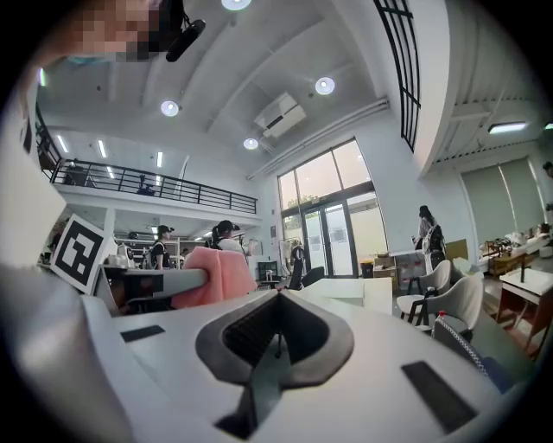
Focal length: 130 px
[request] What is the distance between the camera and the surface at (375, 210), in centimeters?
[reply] 295.1 centimeters
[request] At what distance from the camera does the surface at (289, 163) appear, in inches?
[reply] 180.4 inches
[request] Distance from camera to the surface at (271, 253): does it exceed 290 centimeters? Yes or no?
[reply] yes
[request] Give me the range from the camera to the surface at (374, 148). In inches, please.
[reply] 107.2 inches
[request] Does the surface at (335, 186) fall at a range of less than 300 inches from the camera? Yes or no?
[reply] yes
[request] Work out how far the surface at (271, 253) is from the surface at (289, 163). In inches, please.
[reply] 135.0 inches
